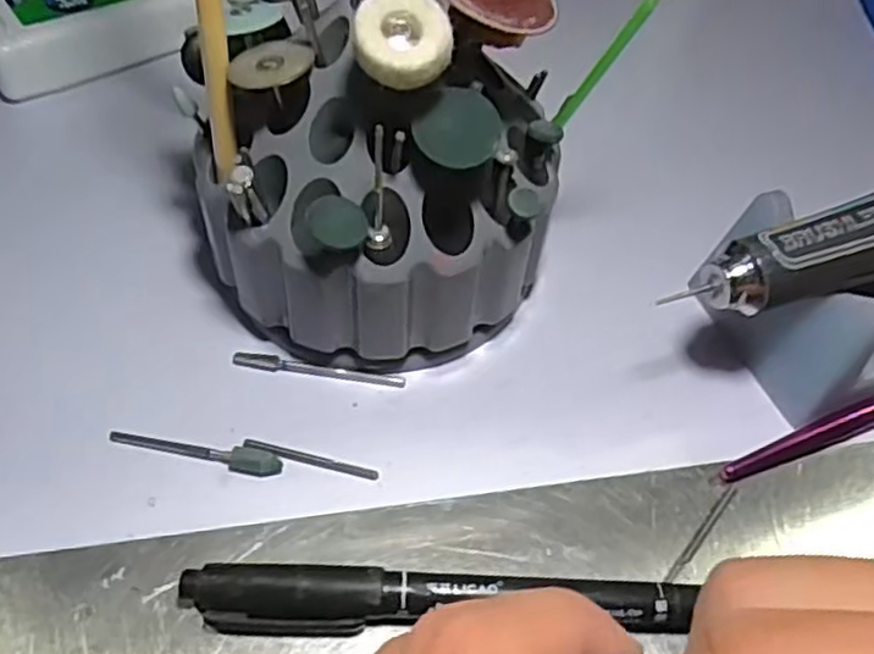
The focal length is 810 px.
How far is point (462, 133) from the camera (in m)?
0.190
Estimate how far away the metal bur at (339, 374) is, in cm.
23.5
